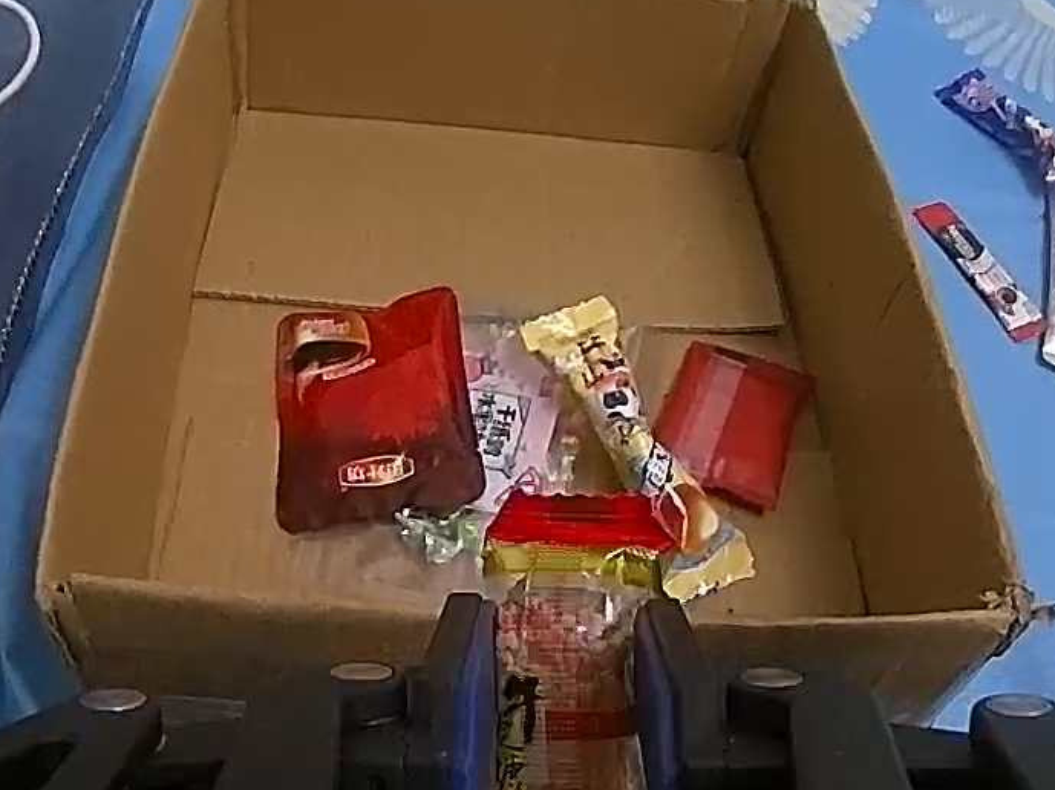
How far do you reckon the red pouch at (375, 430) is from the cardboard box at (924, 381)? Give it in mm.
The distance is about 202 millimeters.
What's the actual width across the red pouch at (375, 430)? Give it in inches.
3.0 inches wide.
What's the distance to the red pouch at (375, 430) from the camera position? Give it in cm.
Its depth is about 42.4 centimeters.
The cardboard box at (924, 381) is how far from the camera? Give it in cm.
It's roughly 38.8 centimeters from the lens.
